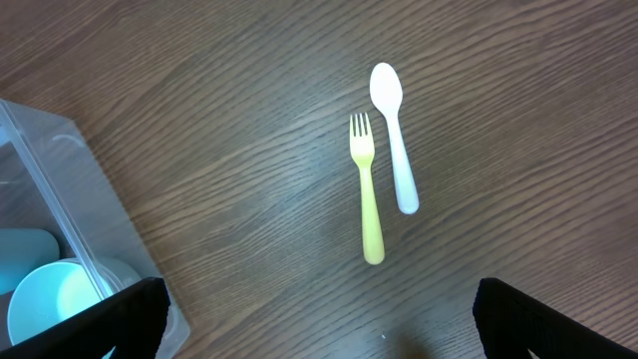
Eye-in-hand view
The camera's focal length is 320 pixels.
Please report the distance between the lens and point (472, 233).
34.4 cm
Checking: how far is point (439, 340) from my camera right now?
34.9 cm
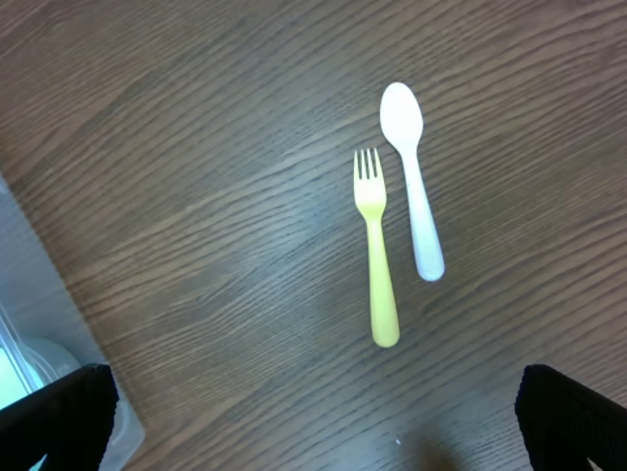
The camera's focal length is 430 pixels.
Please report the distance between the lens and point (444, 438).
35.1 cm
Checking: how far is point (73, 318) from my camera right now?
36.3 cm
